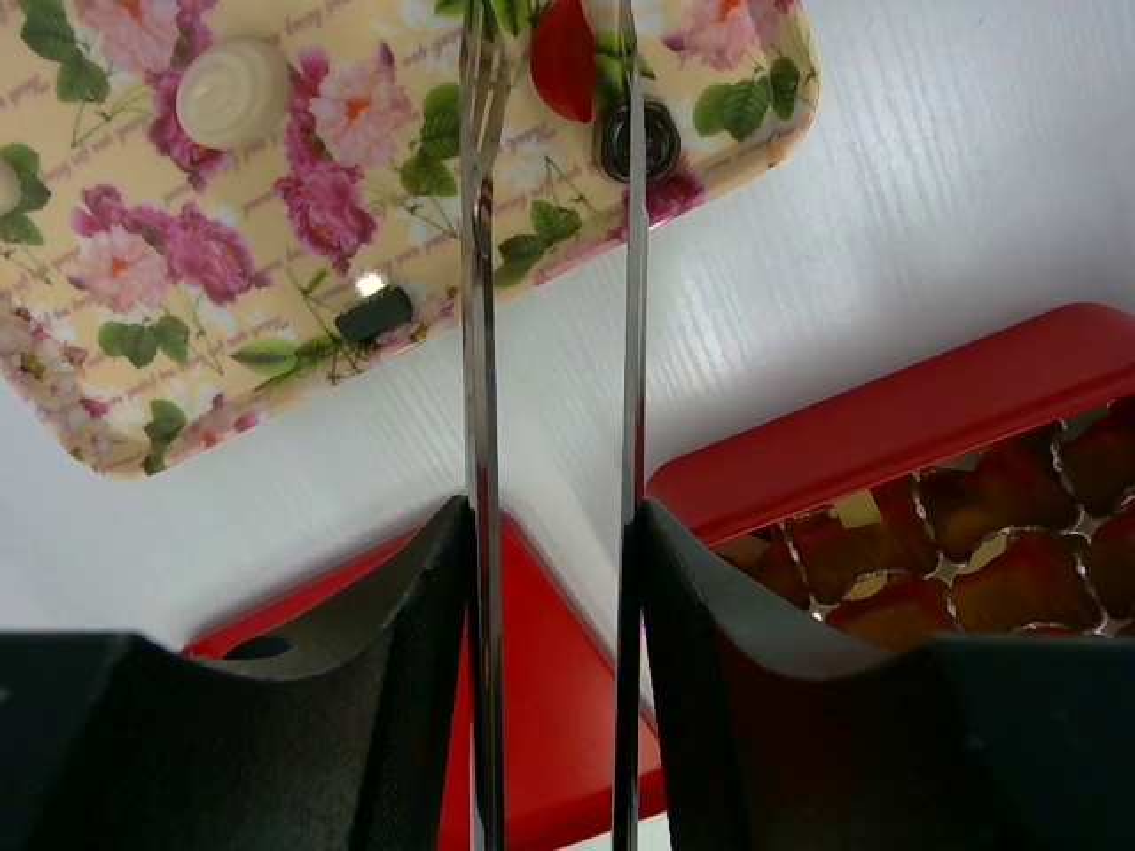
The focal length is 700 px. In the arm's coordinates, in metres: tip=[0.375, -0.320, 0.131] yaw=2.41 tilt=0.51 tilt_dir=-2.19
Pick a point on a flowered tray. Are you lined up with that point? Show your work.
Flowered tray: at (180, 275)
Where the gripper would land: (576, 366)
Error right in the image ≈ -0.141 m
Error up in the image ≈ 0.033 m
Image right, in the arm's axes = (cos(yaw), sin(yaw)) = (cos(2.41), sin(2.41)) = (-0.744, 0.668)
Image up, in the arm's axes = (-sin(yaw), cos(yaw)) = (-0.668, -0.744)
Move = error right · image right + error up · image up = -0.141 · (-0.744, 0.668) + 0.033 · (-0.668, -0.744) = (0.083, -0.119) m
Target = tip + move = (0.375, -0.320) + (0.083, -0.119) = (0.458, -0.439) m
Length of the move = √(0.083² + (-0.119)²) = 0.145 m
Lined up (within 0.02 m)? 0.145 ≥ 0.02, so no
